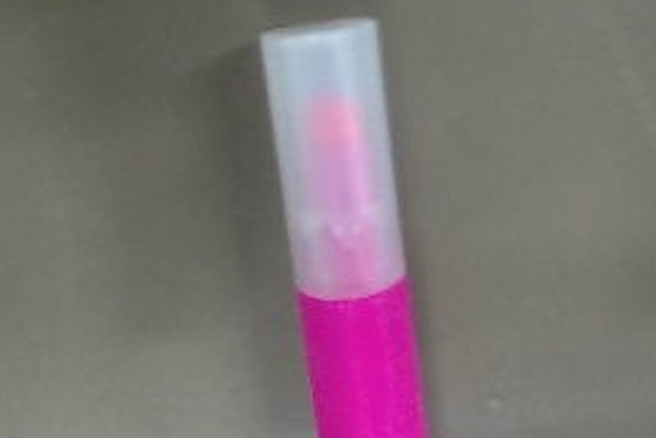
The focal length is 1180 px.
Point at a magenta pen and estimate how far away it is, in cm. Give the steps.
Position in the image: (326, 100)
Opposite edges: (310, 382), (418, 369)
Size in the image = √((418 - 310)² + (382 - 369)²) = 109 px
Real size ≈ 1.5 cm
Distance = focal length × real size / size in the image = 1180 × 1.5 / 109 = 16.2 cm
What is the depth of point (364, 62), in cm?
15.7
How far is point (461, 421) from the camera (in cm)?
17.4
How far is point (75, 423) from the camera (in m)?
0.172
